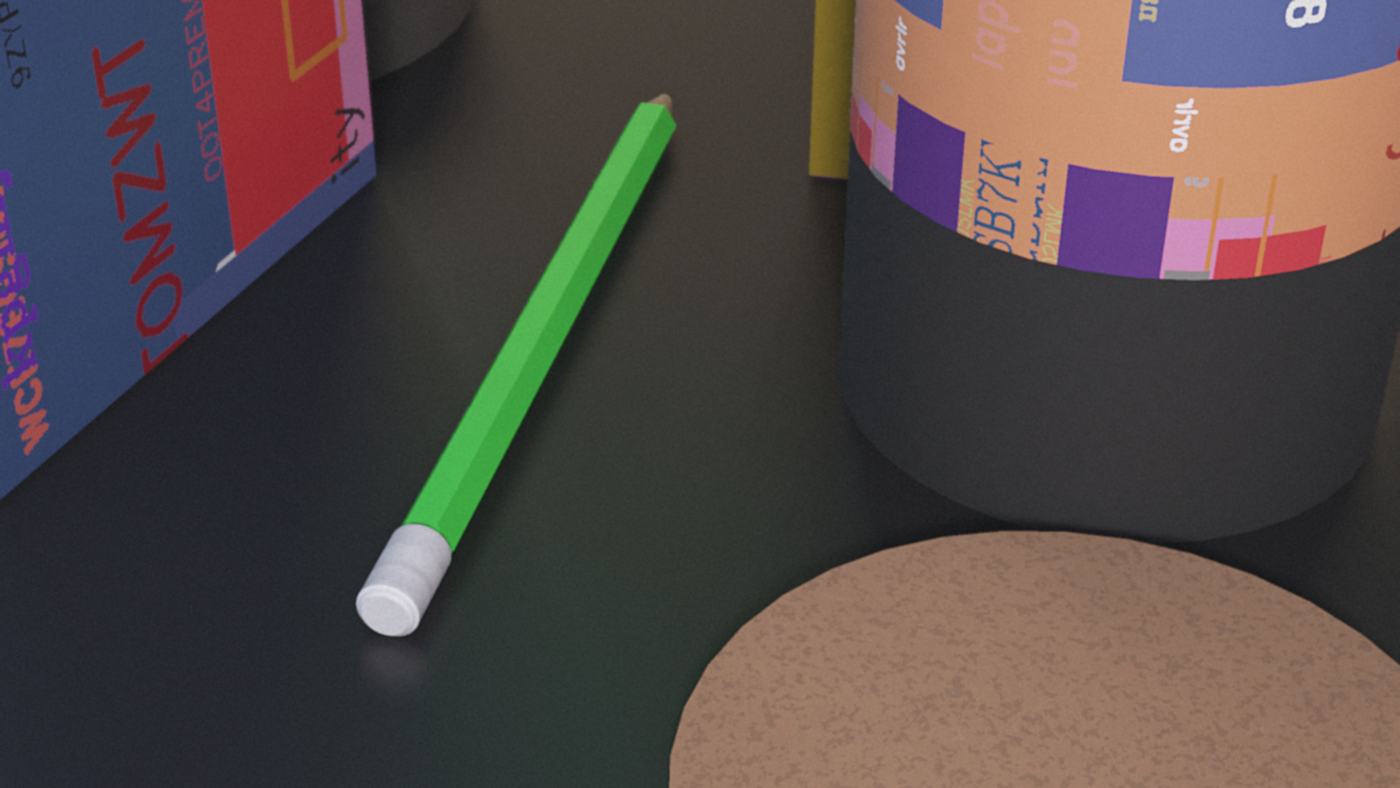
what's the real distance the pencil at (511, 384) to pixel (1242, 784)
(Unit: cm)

11.2 cm.

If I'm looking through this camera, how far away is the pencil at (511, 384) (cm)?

30.4 cm.

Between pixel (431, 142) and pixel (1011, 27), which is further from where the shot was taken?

Pixel (431, 142).

